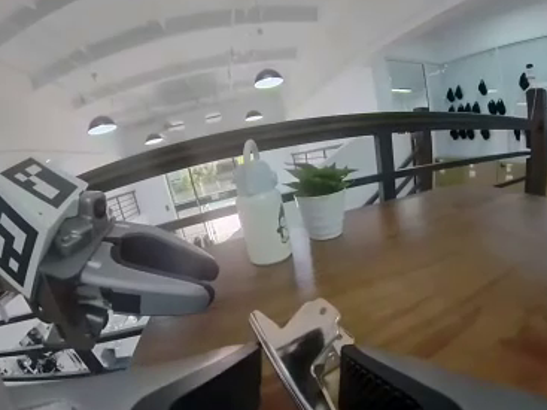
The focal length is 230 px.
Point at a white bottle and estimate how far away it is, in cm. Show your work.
Position in the image: (263, 218)
Endpoints: (248, 140), (270, 262)
Apparent size = √((270 - 248)² + (262 - 140)²) = 124 px
Real size ≈ 21.1 cm
Distance = focal length × real size / apparent size = 230 × 21.1 / 124 = 39.1 cm
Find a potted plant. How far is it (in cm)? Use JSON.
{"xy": [319, 188], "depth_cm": 42.3}
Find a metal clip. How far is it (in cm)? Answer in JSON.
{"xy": [301, 351], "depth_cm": 18.8}
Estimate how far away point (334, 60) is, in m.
3.44
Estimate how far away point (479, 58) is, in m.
2.48
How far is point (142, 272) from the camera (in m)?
0.15
